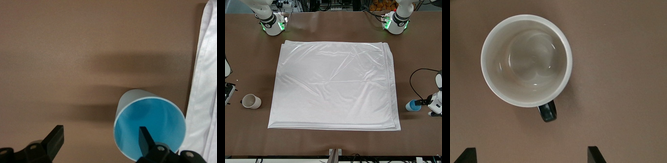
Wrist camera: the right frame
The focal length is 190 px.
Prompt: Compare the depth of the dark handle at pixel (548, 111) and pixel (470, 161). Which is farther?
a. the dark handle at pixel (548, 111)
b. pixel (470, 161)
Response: a. the dark handle at pixel (548, 111)

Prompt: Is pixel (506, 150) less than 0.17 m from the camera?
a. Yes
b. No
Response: b. No

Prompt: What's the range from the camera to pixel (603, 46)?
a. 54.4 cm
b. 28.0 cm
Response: b. 28.0 cm

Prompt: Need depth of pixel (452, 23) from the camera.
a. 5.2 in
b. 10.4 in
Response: b. 10.4 in

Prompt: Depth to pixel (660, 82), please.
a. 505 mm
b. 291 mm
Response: b. 291 mm

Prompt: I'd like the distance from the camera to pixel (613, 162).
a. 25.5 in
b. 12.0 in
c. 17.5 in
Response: b. 12.0 in

